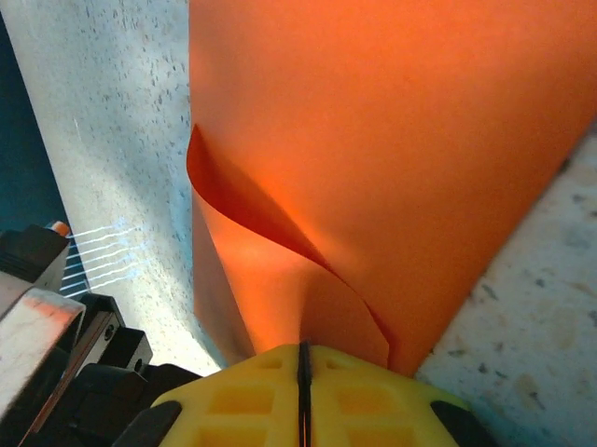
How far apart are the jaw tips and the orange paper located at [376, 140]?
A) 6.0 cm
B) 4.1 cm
A)
